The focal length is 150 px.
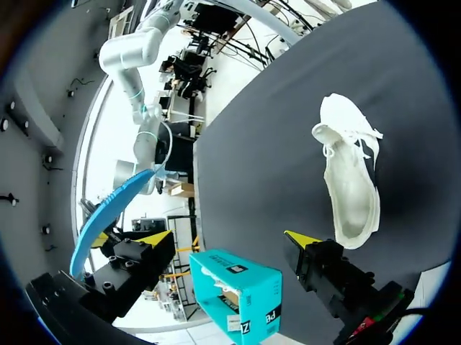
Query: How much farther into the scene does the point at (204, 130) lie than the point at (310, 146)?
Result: 2.61m
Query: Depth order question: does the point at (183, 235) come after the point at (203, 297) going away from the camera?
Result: yes
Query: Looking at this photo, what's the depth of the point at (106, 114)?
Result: 2.45m
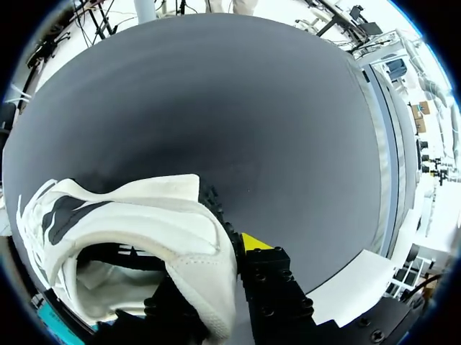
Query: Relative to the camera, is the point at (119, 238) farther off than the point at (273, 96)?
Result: no
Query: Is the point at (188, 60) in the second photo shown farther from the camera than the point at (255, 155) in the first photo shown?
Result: no
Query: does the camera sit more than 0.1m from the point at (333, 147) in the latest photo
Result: yes
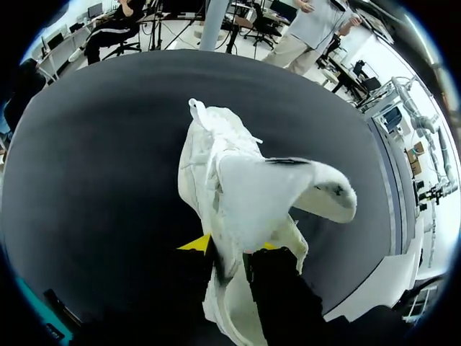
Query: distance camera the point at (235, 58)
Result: 0.33m
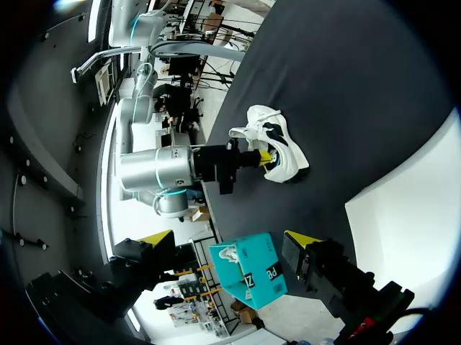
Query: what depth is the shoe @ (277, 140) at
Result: 0.38m
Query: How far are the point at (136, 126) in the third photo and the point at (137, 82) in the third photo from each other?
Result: 0.13m
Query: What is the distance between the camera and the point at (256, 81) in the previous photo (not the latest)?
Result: 0.31m
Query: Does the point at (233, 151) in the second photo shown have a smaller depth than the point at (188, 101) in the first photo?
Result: yes
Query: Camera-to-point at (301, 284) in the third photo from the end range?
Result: 0.23m
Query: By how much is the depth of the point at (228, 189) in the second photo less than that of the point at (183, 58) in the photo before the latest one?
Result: 0.09m
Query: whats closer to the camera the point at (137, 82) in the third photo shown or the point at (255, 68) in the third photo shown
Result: the point at (137, 82) in the third photo shown
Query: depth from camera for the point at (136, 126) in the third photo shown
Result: 0.20m
